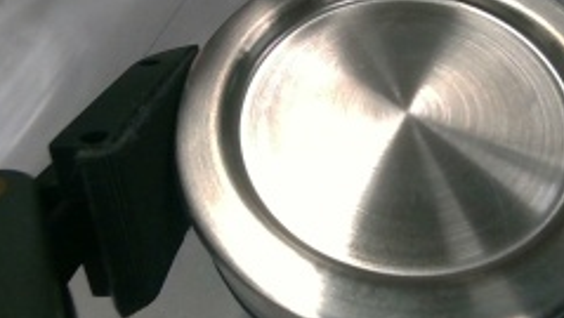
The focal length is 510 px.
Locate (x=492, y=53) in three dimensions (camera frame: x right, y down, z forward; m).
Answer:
(0.036, -0.018, 0.083)

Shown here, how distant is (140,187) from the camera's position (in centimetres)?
8.1

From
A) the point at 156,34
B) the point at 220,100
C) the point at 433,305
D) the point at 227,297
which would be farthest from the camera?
the point at 156,34

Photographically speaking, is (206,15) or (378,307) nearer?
(378,307)

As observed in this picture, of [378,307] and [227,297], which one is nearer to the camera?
[378,307]

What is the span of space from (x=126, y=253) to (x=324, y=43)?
46mm

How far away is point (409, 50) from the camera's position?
8.6cm

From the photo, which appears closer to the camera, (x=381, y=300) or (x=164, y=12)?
(x=381, y=300)

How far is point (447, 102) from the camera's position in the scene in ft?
0.264

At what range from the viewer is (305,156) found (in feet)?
0.264

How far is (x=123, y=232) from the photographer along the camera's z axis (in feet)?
0.261

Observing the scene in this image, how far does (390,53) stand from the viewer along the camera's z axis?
0.284ft

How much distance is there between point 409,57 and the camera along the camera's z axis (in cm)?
8.5

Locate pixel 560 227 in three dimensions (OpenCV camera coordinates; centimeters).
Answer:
(3.9, 1.0, 6.7)

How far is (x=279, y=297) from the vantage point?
0.069 metres

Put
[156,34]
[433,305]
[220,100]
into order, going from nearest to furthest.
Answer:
[433,305]
[220,100]
[156,34]

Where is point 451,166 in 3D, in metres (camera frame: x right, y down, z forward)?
(0.026, 0.001, 0.075)

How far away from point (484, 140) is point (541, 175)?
0.033 ft

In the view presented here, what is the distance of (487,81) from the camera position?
81 mm

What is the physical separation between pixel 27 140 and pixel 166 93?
93mm
